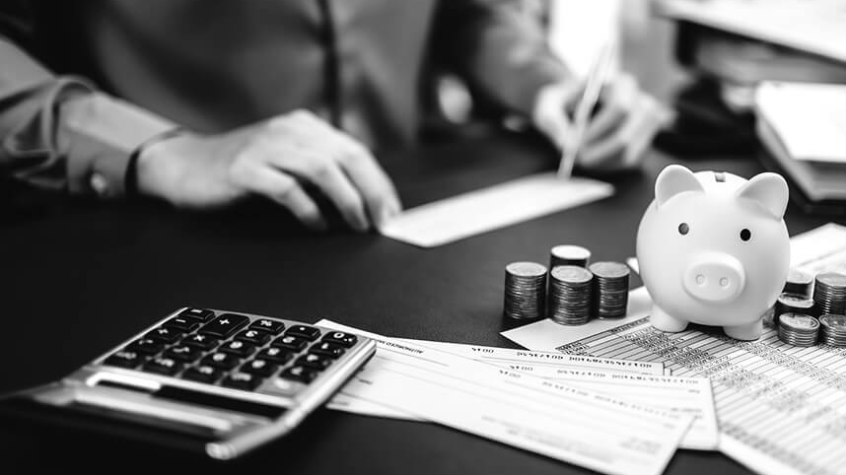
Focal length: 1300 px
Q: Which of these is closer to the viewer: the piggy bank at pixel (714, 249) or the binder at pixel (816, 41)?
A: That would be the piggy bank.
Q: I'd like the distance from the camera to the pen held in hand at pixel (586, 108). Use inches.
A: 35.6 inches.
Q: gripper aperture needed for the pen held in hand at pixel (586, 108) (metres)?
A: Looks like 0.012 metres.
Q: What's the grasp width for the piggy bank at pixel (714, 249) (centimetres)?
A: Best guess: 7.2 centimetres.
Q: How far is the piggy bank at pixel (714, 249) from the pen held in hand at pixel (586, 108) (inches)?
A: Close to 12.2 inches.
